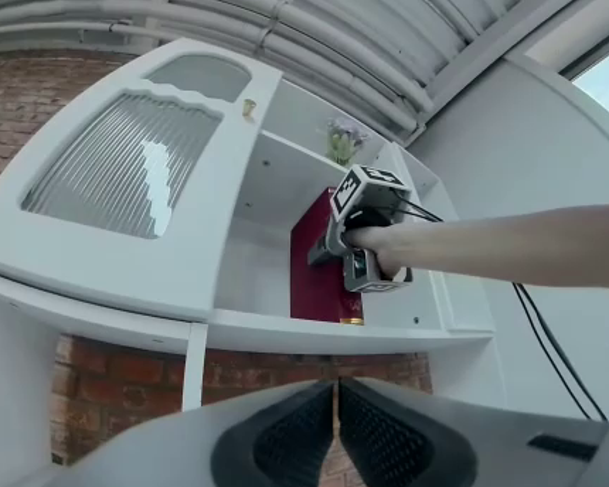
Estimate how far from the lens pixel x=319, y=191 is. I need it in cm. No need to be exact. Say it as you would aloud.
forty-seven centimetres
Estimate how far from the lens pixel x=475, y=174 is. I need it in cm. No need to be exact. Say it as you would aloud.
eighty-eight centimetres
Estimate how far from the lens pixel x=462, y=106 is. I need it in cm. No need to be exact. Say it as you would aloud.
one hundred five centimetres
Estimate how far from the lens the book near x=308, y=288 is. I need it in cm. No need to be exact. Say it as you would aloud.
forty-one centimetres
